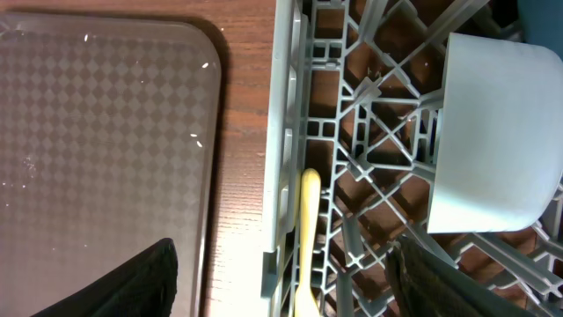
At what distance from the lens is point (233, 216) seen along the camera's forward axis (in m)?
0.288

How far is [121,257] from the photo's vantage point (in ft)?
1.024

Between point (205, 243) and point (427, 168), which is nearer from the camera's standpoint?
point (427, 168)

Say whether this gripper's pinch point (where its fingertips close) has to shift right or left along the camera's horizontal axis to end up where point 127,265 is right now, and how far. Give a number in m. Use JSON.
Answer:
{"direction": "left", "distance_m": 0.039}

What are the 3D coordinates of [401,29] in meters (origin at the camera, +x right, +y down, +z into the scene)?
(0.104, -0.108, 0.240)

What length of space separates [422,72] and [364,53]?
2.04 inches

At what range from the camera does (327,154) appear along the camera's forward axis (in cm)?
25.8

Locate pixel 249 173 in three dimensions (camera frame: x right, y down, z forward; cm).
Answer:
(-2.9, 1.7, 28.1)

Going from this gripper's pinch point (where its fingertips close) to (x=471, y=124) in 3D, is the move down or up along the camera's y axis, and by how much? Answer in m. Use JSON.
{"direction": "up", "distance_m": 0.049}

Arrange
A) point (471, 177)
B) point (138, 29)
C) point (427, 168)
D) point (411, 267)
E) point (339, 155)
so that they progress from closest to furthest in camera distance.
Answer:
point (411, 267) → point (471, 177) → point (427, 168) → point (339, 155) → point (138, 29)

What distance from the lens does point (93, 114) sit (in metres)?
0.305

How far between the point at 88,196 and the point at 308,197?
0.811ft

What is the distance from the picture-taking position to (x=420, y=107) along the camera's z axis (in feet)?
0.750

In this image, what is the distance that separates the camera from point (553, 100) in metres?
0.122

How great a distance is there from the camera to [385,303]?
24.7cm

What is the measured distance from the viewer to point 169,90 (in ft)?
0.941

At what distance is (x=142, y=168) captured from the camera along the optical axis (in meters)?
0.299

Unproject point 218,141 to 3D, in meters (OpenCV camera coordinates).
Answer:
(-0.060, -0.016, 0.284)

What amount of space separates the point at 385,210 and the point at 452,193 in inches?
5.15

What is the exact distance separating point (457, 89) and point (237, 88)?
19.5 cm

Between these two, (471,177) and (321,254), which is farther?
(321,254)

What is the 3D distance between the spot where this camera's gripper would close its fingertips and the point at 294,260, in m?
0.174

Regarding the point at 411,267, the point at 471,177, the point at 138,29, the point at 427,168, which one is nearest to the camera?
the point at 411,267

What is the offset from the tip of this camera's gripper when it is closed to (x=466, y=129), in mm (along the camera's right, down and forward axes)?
(84, -47, 31)

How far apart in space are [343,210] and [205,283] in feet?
0.538

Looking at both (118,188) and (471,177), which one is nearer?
(471,177)

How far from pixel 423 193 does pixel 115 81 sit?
322 millimetres
